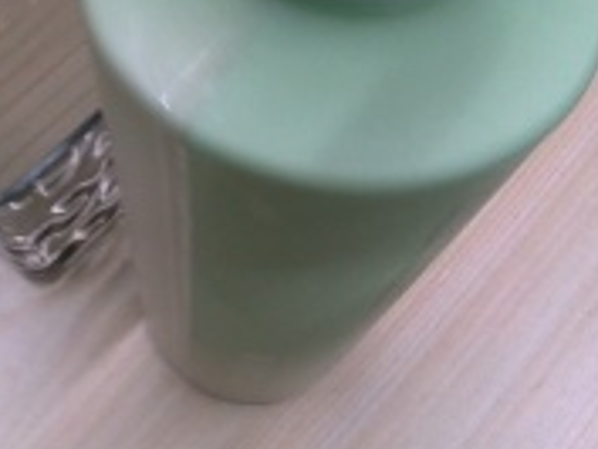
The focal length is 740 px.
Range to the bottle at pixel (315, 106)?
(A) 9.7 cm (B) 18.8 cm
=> (A)
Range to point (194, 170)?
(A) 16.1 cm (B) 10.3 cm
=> (B)
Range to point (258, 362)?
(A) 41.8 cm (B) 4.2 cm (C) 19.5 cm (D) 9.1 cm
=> (C)
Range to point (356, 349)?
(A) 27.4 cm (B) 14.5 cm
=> (A)
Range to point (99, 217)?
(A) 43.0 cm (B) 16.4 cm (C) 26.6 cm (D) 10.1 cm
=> (C)
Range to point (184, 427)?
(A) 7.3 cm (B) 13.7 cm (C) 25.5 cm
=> (C)
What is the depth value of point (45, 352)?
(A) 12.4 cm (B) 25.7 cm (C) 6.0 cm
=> (B)
